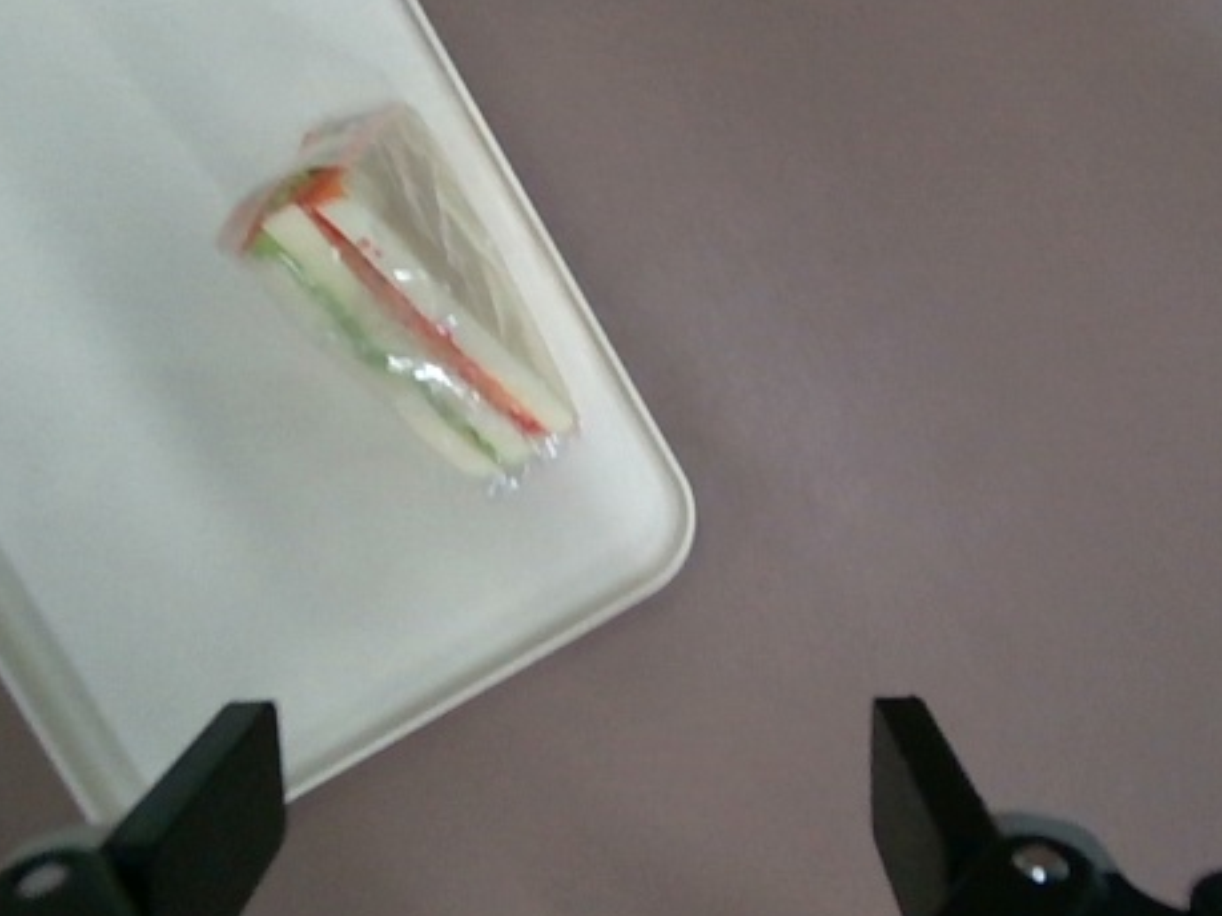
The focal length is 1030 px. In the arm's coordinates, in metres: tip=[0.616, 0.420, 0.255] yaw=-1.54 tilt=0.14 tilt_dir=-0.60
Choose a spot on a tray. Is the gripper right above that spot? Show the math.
Tray: pixel (81, 25)
Going straight down, the gripper lands at: (578, 481)
Gap right in the image ≈ -0.190 m
Gap up in the image ≈ 0.184 m
Image right, in the arm's axes = (cos(yaw), sin(yaw)) = (cos(-1.54), sin(-1.54)) = (0.031, -1.000)
Image up, in the arm's axes = (-sin(yaw), cos(yaw)) = (1.000, 0.031)
Move = gap right × image right + gap up × image up = -0.190 × (0.031, -1.000) + 0.184 × (1.000, 0.031) = (0.178, 0.196) m
New position = tip + move = (0.616, 0.420) + (0.178, 0.196) = (0.794, 0.616) m
Distance to move = √(0.178² + 0.196²) = 0.265 m
Lined up (within 0.02 m)? 0.265 ≥ 0.02, so no
